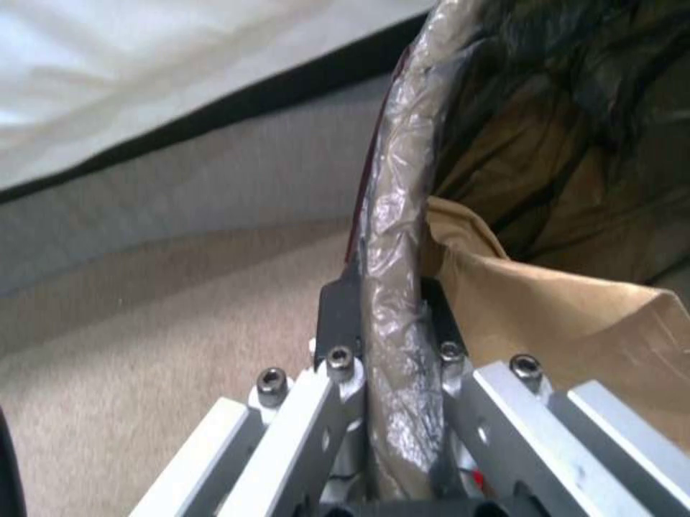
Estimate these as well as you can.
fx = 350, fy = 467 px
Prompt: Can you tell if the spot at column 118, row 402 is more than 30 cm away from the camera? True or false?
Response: true

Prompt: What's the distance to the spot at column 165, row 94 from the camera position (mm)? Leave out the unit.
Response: 302

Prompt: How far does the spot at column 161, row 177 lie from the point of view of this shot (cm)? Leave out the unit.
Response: 47.5

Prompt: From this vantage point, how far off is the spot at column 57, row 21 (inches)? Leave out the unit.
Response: 9.4

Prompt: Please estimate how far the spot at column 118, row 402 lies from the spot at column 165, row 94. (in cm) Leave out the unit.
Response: 36.0

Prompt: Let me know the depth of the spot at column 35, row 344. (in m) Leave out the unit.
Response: 0.537

